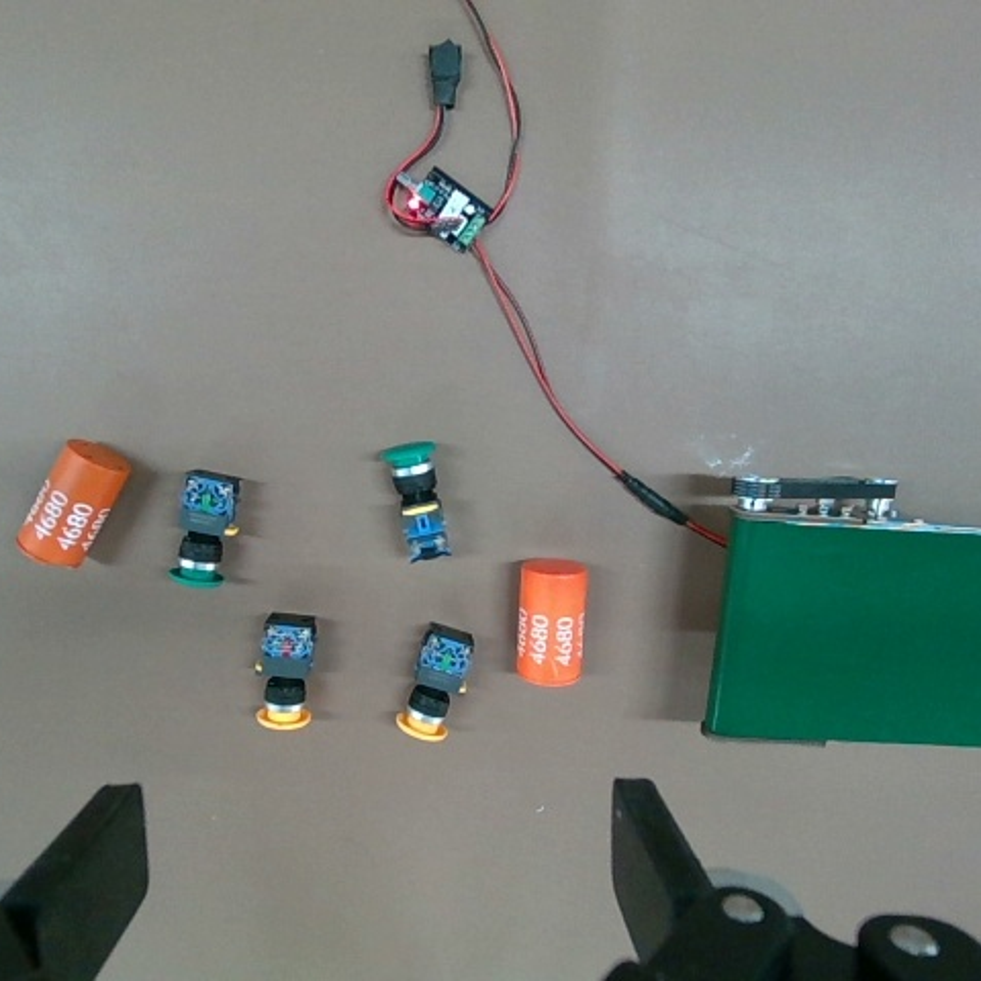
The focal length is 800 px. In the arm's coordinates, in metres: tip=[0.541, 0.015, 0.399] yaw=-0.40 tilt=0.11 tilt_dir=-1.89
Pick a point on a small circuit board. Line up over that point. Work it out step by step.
Small circuit board: pixel (456, 213)
Spot straight below the gripper: (413, 482)
Gap right in the image ≈ 0.033 m
Gap up in the image ≈ 0.177 m
Image right, in the arm's axes = (cos(yaw), sin(yaw)) = (cos(-0.40), sin(-0.40)) = (0.921, -0.389)
Image up, in the arm's axes = (-sin(yaw), cos(yaw)) = (0.389, 0.921)
Move = gap right × image right + gap up × image up = 0.033 × (0.921, -0.389) + 0.177 × (0.389, 0.921) = (0.099, 0.150) m
New position = tip + move = (0.541, 0.015) + (0.099, 0.150) = (0.640, 0.165) m
Distance to move = √(0.099² + 0.150²) = 0.180 m
Lined up before moving (within 0.02 m)? 0.180 ≥ 0.02, so no
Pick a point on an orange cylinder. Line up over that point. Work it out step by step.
Orange cylinder: pixel (88, 475)
Spot straight below the gripper: (413, 482)
Gap right in the image ≈ -0.213 m
Gap up in the image ≈ 0.013 m
Image right, in the arm's axes = (cos(yaw), sin(yaw)) = (cos(-0.40), sin(-0.40)) = (0.921, -0.389)
Image up, in the arm's axes = (-sin(yaw), cos(yaw)) = (0.389, 0.921)
Move = gap right × image right + gap up × image up = -0.213 × (0.921, -0.389) + 0.013 × (0.389, 0.921) = (-0.191, 0.095) m
New position = tip + move = (0.541, 0.015) + (-0.191, 0.095) = (0.350, 0.110) m
Distance to move = √((-0.191)² + 0.095²) = 0.213 m
Lined up before moving (within 0.02 m)? 0.213 ≥ 0.02, so no
